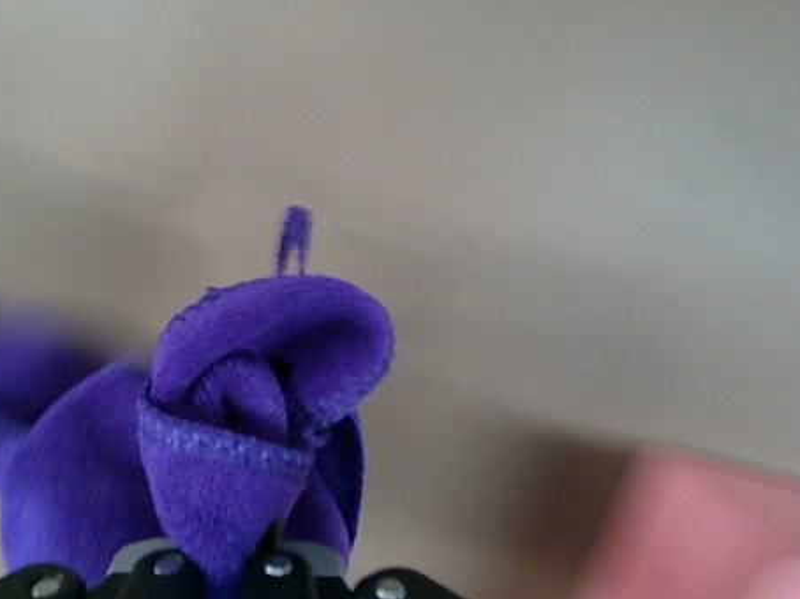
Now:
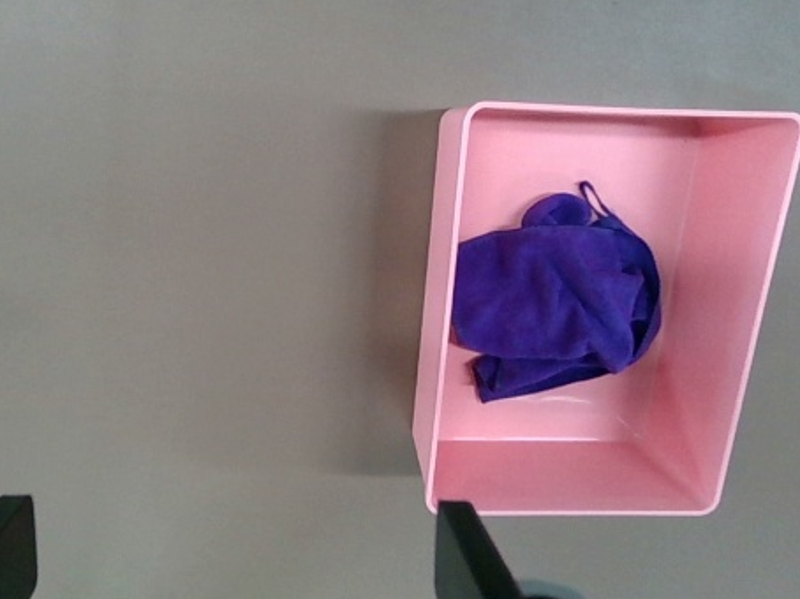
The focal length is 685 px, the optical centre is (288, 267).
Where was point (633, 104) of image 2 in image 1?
out of view
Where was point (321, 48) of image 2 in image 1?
[485, 307]
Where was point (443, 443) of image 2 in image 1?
out of view
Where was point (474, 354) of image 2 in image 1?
out of view
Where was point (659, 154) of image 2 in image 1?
out of view
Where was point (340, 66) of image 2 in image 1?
[509, 343]
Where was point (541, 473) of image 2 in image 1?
out of view
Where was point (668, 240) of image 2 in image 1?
out of view
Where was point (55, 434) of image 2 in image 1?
out of view
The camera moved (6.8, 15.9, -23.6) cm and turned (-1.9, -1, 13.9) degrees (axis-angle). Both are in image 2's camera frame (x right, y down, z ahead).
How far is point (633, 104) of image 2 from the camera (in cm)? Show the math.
Same point in image 1: out of view, so can't triangulate
Estimated depth: about 56.0 cm
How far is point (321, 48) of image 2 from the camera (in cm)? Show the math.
Same point in image 1: (485, 307)
Lens distortion: small
With the camera's turn undone = (485, 307) rotated by (1.9, 1, -13.9) degrees = (499, 234)
Disparity in y = 234 - 48 = 186 px
Pixels from centre = 234 - 267 = -33 px
Depth = (focal length * move down - pixels from centre * move ahead) / disparity = (685 * 15.9 - (-33) * (-23.6)) / 186 = (10891.5 - 778.8) / 186 = 10112.7 / 186 = 54.4 cm
